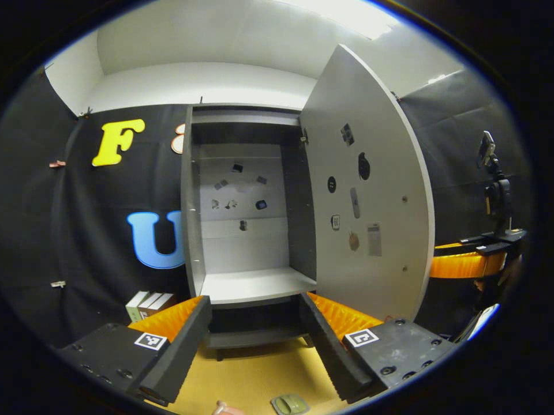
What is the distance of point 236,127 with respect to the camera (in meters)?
0.576

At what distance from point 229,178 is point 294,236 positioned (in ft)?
1.246

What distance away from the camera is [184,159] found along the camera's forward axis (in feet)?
1.392

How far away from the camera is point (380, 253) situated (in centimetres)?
28.6

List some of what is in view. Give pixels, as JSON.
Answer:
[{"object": "desk", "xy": [253, 374]}]

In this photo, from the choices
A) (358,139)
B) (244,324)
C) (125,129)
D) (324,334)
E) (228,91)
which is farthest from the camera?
(228,91)

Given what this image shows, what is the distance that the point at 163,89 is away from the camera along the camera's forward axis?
0.839 metres

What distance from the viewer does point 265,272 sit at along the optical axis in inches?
27.16

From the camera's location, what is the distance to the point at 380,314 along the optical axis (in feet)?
0.827

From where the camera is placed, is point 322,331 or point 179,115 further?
point 179,115

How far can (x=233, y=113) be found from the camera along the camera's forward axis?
20.62 inches

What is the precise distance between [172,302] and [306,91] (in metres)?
2.072

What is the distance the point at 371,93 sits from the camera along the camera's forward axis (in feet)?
0.823

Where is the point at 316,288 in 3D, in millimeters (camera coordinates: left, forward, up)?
(-125, 493, -270)

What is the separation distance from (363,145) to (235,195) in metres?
0.561

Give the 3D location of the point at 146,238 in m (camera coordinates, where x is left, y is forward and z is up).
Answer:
(0.603, 0.691, -0.168)

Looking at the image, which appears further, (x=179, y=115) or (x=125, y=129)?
(x=179, y=115)

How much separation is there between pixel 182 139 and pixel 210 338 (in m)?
1.030
